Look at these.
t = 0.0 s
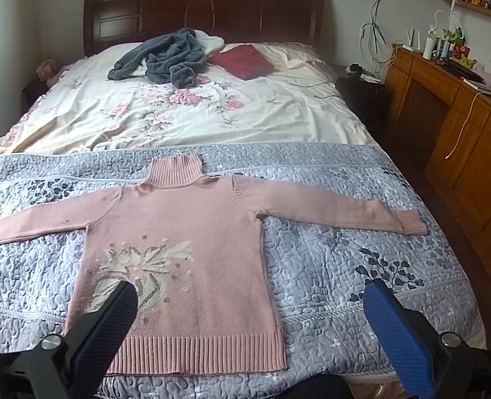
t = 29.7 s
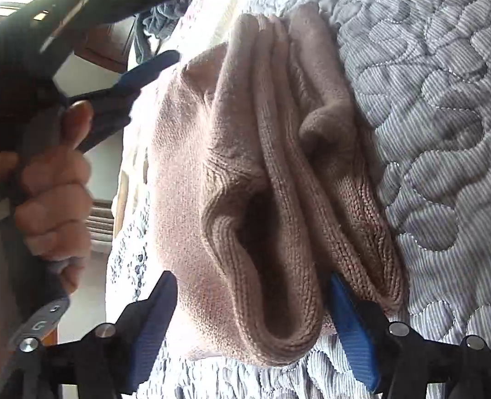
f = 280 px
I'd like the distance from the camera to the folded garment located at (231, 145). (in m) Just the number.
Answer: 0.159
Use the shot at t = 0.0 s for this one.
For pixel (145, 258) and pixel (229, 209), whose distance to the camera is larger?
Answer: pixel (229, 209)
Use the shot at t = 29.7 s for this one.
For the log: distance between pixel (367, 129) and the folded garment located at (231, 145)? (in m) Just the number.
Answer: 0.076
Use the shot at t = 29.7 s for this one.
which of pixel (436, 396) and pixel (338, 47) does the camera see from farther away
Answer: pixel (338, 47)
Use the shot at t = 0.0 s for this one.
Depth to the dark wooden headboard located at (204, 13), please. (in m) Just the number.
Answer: 1.688
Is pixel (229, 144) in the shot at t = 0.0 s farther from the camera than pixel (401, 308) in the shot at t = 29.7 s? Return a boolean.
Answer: True
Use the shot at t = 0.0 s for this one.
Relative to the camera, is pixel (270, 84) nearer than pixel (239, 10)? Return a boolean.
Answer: True
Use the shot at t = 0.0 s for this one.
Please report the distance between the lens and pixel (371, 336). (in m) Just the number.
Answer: 0.461
